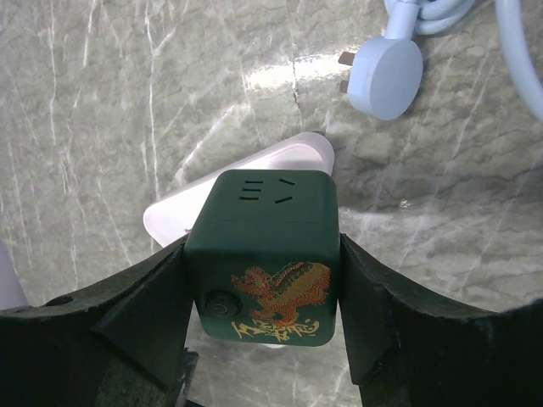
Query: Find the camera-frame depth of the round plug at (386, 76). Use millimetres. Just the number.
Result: 148
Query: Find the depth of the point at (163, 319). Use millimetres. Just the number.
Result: 105
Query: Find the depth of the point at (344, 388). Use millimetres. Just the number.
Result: 262
